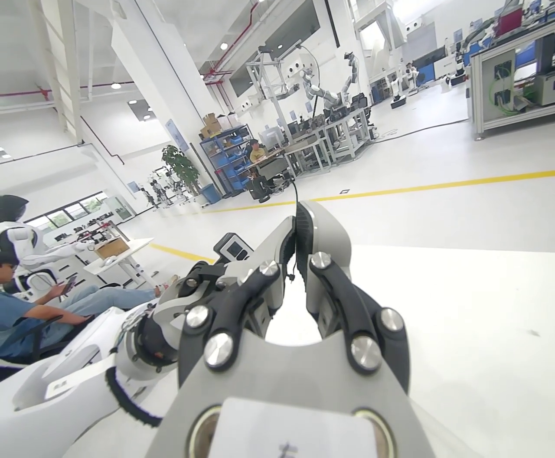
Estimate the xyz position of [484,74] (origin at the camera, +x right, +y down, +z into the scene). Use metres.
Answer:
(2.091, -1.531, 2.112)

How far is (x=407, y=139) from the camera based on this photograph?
11.759 ft

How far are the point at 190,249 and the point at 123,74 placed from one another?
5840mm

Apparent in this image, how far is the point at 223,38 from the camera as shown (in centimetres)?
563.3

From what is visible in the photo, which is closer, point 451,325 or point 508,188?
point 451,325

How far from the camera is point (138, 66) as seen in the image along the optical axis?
4072 millimetres

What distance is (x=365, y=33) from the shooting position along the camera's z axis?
5.234m

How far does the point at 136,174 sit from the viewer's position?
594.1 centimetres

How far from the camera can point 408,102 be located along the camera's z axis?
5.340 metres

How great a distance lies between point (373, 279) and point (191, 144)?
5.460 meters

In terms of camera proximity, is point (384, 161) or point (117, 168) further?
point (117, 168)

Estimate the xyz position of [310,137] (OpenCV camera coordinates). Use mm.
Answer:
(338, -1581, 3974)

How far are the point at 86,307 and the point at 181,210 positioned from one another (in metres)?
4.606

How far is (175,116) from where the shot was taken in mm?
4523

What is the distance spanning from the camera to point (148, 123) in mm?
6076

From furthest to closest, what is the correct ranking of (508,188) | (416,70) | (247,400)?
(416,70), (508,188), (247,400)

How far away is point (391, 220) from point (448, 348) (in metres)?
1.653
